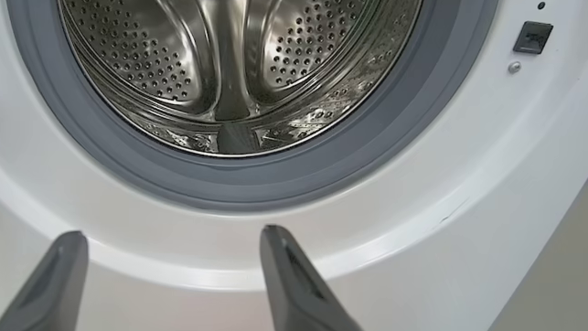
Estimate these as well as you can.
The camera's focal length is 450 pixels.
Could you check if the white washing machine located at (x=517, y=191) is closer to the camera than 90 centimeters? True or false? true
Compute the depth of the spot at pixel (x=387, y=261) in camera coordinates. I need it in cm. Around 40.5 centimeters.
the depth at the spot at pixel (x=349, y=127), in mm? Looks like 377 millimeters.
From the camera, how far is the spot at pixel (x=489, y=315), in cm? Roughly 47.8 centimeters.
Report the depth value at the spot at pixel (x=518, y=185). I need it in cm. It's 38.6 centimeters away.
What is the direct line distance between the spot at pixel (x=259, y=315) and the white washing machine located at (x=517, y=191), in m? About 0.233 meters, straight-line.
